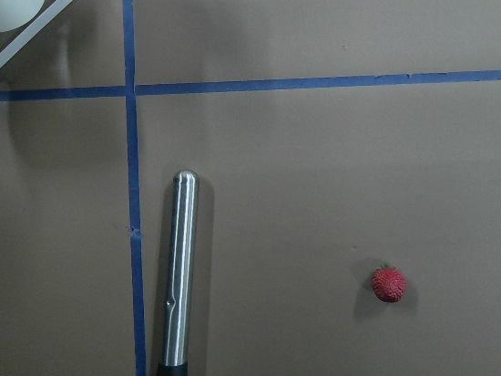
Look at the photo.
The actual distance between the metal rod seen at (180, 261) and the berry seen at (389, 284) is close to 18.6cm.
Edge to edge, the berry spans 3.1cm.
